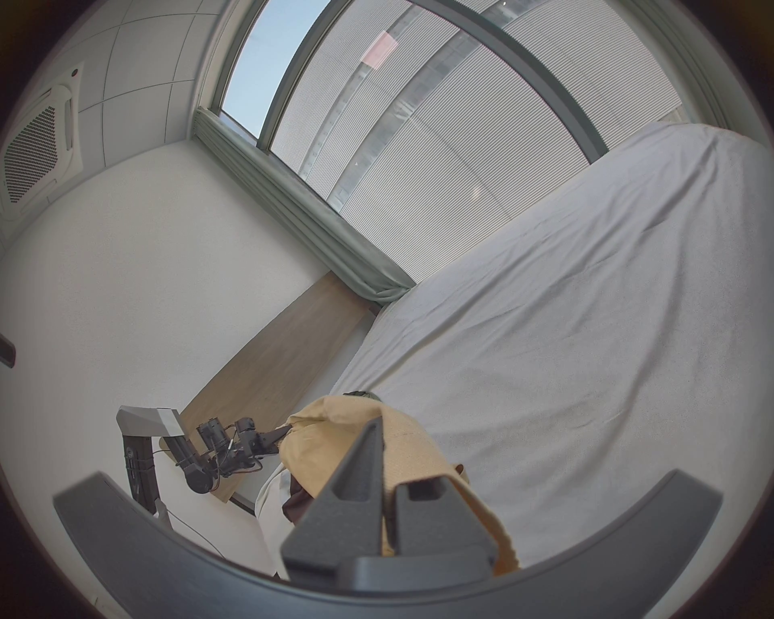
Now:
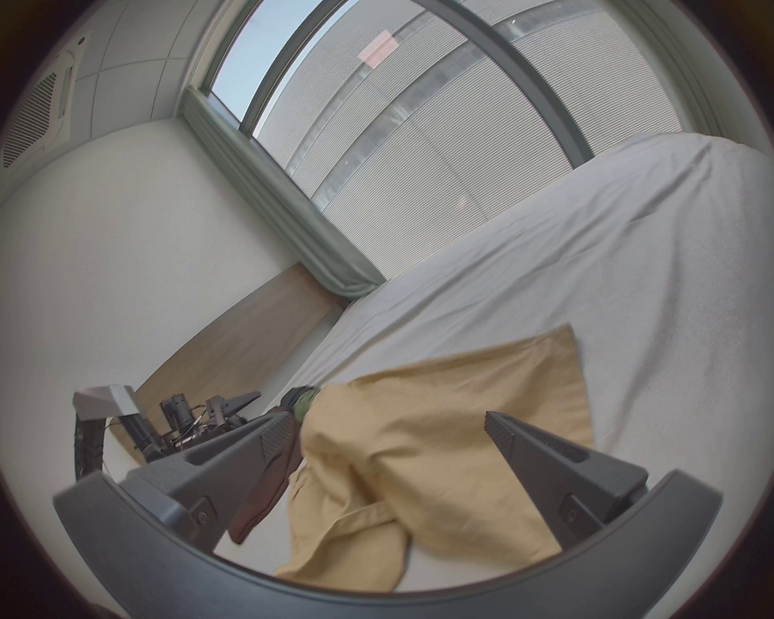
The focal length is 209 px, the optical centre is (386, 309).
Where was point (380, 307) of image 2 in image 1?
[416, 312]
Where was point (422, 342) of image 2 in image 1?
[467, 346]
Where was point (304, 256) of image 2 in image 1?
[335, 265]
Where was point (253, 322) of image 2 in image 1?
[294, 333]
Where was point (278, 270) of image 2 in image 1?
[311, 281]
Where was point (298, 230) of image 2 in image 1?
[327, 241]
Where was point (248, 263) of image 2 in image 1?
[282, 277]
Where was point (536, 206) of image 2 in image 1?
[558, 208]
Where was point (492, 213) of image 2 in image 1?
[514, 212]
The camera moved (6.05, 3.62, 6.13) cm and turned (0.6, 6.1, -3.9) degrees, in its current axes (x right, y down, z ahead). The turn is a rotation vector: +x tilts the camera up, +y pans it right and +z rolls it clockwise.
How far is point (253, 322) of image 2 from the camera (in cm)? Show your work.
Match in image 1: (294, 333)
Lens distortion: too large to triangulate
Depth by eye ~ 99.2 cm
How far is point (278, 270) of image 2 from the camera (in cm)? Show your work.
Match in image 1: (311, 281)
Lens distortion: too large to triangulate
Depth by eye ~ 127.5 cm
